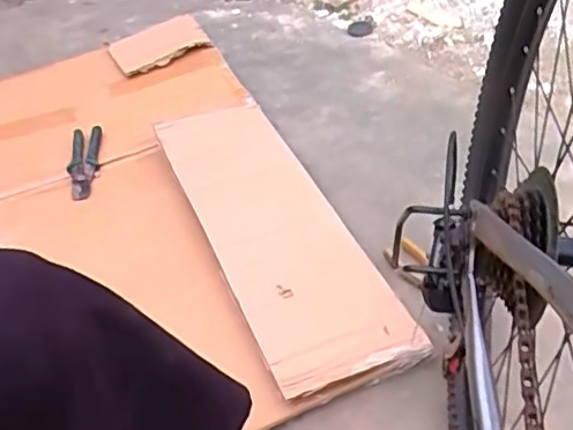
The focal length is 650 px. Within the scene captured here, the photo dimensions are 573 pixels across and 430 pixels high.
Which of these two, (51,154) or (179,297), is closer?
(179,297)

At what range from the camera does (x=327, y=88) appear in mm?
1248

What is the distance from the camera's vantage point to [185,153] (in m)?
1.077

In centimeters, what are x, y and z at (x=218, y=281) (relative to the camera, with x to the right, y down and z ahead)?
(-9.4, 9.3, 90.2)

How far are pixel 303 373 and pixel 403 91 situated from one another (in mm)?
649

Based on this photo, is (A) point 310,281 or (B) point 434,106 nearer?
(A) point 310,281

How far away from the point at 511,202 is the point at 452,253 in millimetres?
62

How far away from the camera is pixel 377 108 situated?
1192 mm

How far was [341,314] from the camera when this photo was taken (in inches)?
32.64

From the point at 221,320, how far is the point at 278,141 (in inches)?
13.83

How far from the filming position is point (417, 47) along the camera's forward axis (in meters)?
1.338

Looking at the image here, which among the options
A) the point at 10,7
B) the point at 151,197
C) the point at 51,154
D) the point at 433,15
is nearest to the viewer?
the point at 151,197

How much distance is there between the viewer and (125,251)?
0.979m

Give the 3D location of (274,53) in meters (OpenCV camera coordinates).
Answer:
(-0.025, -0.334, 1.339)

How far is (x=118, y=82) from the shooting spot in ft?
4.192

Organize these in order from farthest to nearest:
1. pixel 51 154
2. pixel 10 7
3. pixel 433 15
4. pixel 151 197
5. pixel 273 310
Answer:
1. pixel 10 7
2. pixel 433 15
3. pixel 51 154
4. pixel 151 197
5. pixel 273 310

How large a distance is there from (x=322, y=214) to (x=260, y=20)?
653 mm

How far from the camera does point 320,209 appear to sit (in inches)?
37.47

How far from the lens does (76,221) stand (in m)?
1.052

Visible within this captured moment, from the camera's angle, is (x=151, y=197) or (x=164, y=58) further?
(x=164, y=58)

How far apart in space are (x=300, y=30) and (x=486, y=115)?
735mm

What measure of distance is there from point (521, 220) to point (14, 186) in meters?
0.904

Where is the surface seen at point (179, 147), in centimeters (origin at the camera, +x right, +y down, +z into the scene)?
(-17.9, -11.3, 108.3)
